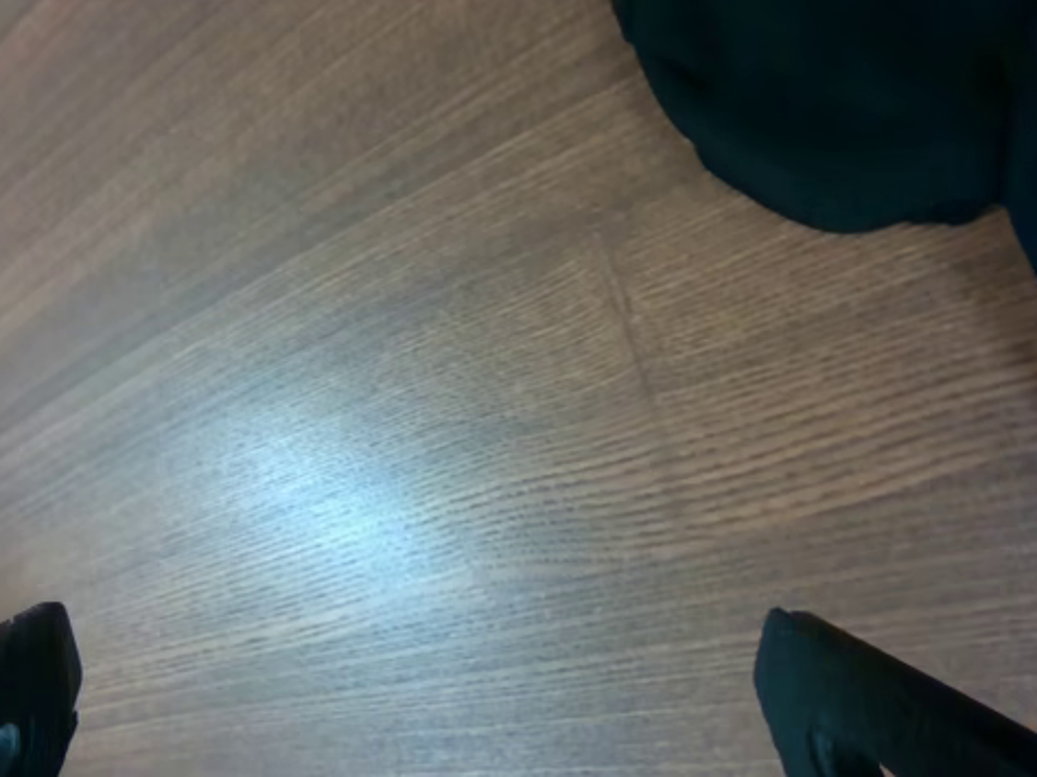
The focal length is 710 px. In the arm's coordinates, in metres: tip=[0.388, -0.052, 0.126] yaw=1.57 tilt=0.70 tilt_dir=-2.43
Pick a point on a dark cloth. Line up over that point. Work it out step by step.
Dark cloth: pixel (900, 106)
Where the gripper would land: (653, 529)
Gap right in the image ≈ 0.065 m
Gap up in the image ≈ 0.106 m
Image right, in the arm's axes = (cos(yaw), sin(yaw)) = (cos(1.57), sin(1.57)) = (0.001, 1.000)
Image up, in the arm's axes = (-sin(yaw), cos(yaw)) = (-1.000, 0.001)
Move = gap right × image right + gap up × image up = 0.065 × (0.001, 1.000) + 0.106 × (-1.000, 0.001) = (-0.106, 0.065) m
Goal = tip + move = (0.388, -0.052) + (-0.106, 0.065) = (0.282, 0.013) m
Length of the move = √((-0.106)² + 0.065²) = 0.124 m
Lined up already (within 0.02 m)? 0.124 ≥ 0.02, so no
